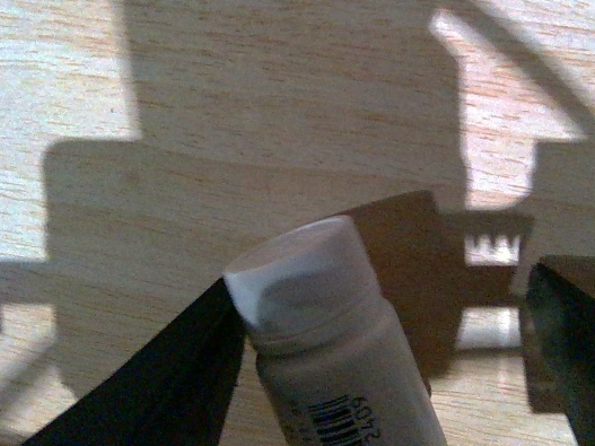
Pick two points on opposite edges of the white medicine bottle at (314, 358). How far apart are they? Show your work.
Real size ≈ 2.8 cm
Edge pixels: (261, 379), (399, 325)
Apparent size = √((399 − 261)² + (379 − 325)²) = 148 px
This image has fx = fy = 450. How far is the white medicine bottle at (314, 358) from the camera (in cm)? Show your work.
Distance = focal length × real size / apparent size = 450 × 2.8 / 148 = 8.5 cm
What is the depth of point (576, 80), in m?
0.10
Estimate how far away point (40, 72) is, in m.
0.10
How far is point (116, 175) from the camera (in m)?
0.10
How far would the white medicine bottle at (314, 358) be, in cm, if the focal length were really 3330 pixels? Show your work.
Distance = focal length × real size / apparent size = 3330 × 2.8 / 148 = 63.0 cm
